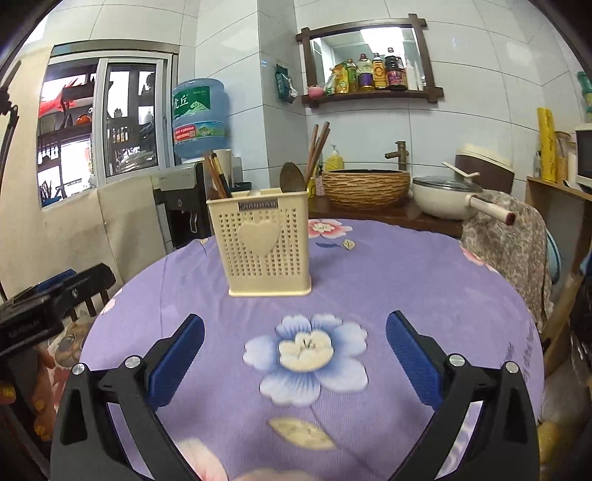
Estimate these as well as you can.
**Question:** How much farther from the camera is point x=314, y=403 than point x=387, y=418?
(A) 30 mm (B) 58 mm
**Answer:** A

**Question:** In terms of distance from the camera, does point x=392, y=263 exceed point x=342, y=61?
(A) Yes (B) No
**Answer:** B

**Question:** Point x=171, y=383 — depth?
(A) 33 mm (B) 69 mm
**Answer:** B

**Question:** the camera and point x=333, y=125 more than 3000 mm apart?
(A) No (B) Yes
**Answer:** A

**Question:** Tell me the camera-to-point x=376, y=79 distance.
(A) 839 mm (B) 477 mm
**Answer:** A

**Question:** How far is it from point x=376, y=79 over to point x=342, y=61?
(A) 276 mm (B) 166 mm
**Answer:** A

